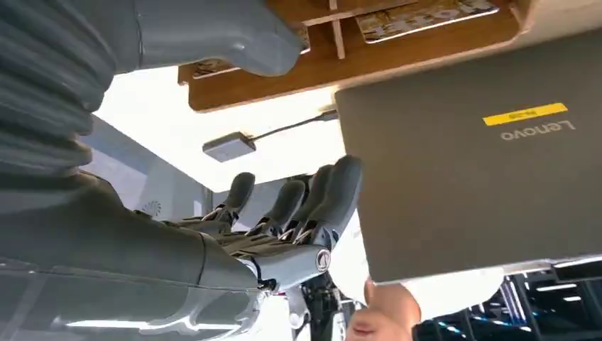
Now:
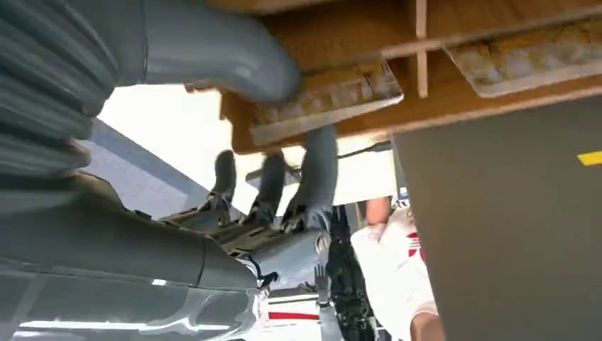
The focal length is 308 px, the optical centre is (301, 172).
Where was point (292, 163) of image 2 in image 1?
[245, 131]
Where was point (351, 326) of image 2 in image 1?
[316, 298]
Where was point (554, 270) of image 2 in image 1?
[455, 207]
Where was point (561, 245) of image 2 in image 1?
[462, 187]
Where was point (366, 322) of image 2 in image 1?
[330, 293]
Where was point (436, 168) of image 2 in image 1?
[370, 131]
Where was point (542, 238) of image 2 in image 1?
[449, 183]
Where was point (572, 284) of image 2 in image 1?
[466, 216]
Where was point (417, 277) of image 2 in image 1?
hidden
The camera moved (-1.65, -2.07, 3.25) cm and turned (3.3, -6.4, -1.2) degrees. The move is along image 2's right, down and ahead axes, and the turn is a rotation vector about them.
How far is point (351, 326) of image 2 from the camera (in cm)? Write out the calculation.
Match in image 1: (316, 298)
Lens distortion: small
With the camera's turn undone = (316, 298) rotated by (-3.3, 6.4, 1.2) degrees = (349, 322)
Shift in y = 322 - 326 = -4 px, too small to triangulate
Depth ≈ 184.1 cm
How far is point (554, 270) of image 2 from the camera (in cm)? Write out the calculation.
Match in image 1: (455, 207)
Lens distortion: small
With the camera's turn undone = (455, 207) rotated by (-3.3, 6.4, 1.2) degrees = (501, 232)
Shift in x = 501 - 554 = -53 px
Pixels from centre = 501 - 301 = 200 px
Depth = (focal length × move right - pixels from centre × move ahead) / shift = (308 × (-1.65) - 200 × 3.25) / (-53) = (-508.2 - 650) / (-53) = -1158.2 / (-53) = 21.9 cm
